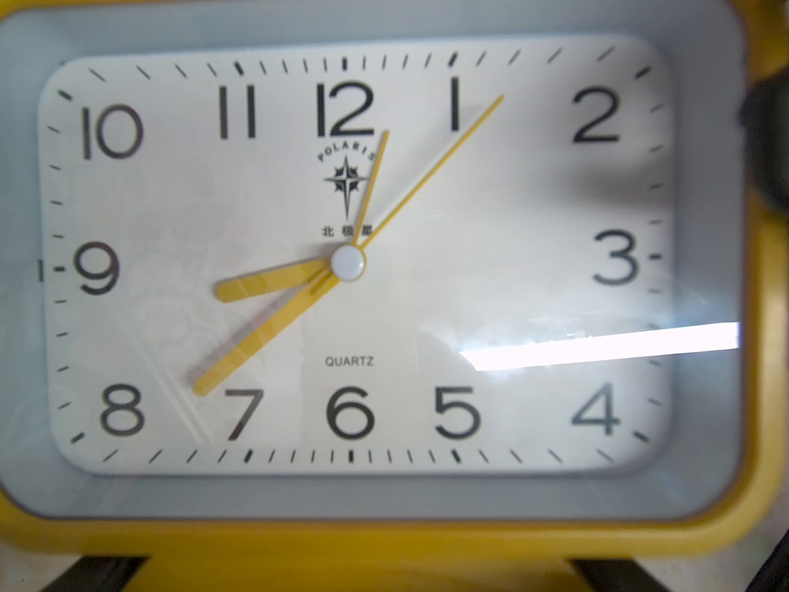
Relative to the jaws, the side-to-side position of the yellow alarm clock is 0.004 m to the right.
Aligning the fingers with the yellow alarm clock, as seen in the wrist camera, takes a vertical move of 0.061 m up.
